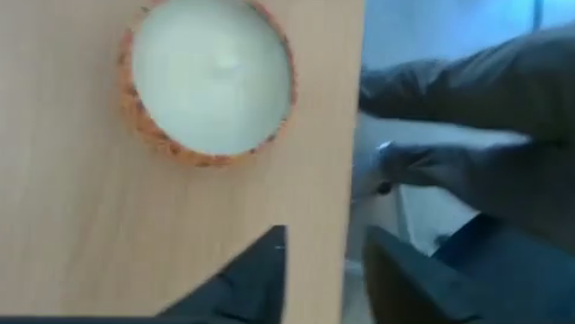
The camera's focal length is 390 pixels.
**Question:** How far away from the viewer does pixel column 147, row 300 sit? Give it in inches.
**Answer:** 5.8 in

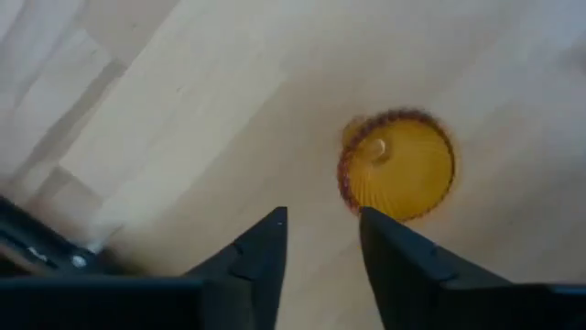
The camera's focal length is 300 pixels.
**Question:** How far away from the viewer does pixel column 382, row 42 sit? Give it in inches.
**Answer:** 8.8 in

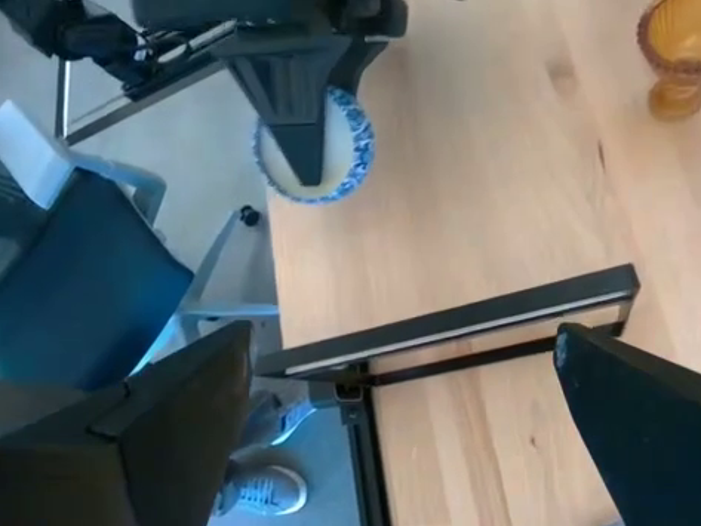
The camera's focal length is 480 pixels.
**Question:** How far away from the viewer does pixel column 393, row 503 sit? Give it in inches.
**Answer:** 15.7 in

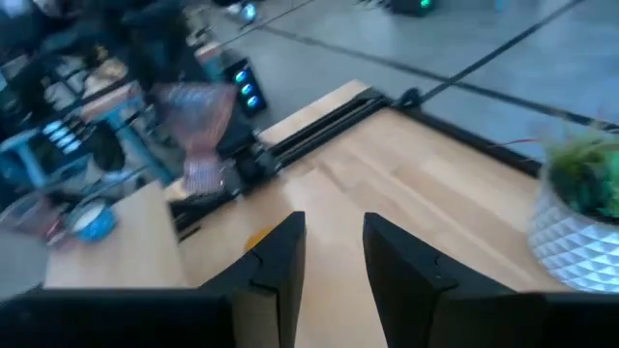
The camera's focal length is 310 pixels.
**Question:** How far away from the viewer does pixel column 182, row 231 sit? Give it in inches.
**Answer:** 26.4 in

